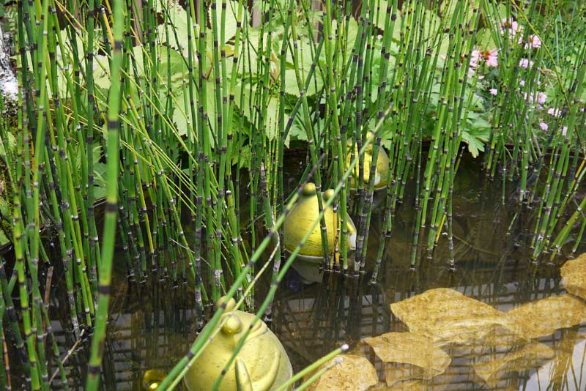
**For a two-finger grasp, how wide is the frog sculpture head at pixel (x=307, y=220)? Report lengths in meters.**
Close to 0.112 meters.

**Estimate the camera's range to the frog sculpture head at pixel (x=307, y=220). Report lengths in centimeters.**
Roughly 144.1 centimeters.

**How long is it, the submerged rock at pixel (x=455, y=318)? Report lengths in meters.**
Looks like 0.202 meters.

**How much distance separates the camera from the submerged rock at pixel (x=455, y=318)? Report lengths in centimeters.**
Looks like 135.4 centimeters.

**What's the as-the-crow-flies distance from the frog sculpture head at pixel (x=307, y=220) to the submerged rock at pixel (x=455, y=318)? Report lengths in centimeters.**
Close to 27.5 centimeters.

